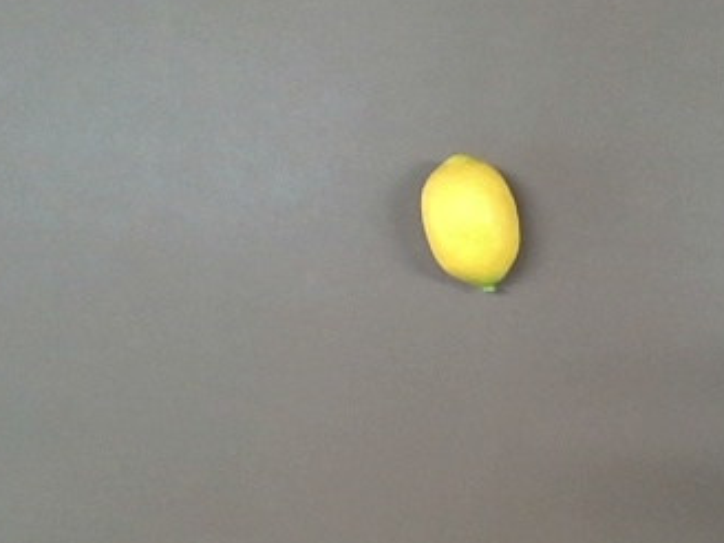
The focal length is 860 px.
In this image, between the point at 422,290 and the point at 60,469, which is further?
the point at 60,469

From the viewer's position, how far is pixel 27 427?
0.663m

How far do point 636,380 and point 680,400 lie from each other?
0.116 feet

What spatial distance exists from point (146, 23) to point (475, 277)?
11.54 inches

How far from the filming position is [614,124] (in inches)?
23.24

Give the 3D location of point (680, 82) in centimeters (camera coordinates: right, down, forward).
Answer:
(22.2, -13.2, 58.2)

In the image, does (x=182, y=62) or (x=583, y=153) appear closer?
(x=583, y=153)

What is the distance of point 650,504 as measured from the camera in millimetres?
597

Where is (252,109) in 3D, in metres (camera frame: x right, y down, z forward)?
(-0.075, -0.113, 0.628)

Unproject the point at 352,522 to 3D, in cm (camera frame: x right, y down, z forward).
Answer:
(-0.7, 18.6, 63.0)

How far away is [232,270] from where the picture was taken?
0.635 meters

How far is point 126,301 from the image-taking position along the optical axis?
64.8 centimetres

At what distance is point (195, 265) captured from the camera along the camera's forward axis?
0.639 m

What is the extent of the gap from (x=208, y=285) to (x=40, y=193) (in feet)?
0.450

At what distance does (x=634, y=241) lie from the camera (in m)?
0.592

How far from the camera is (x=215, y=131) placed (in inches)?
24.90

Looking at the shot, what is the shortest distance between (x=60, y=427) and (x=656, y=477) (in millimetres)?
442

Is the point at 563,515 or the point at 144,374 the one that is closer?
the point at 563,515

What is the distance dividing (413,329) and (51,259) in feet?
0.878

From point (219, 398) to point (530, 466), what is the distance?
0.767 feet

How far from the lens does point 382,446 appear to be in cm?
62.4
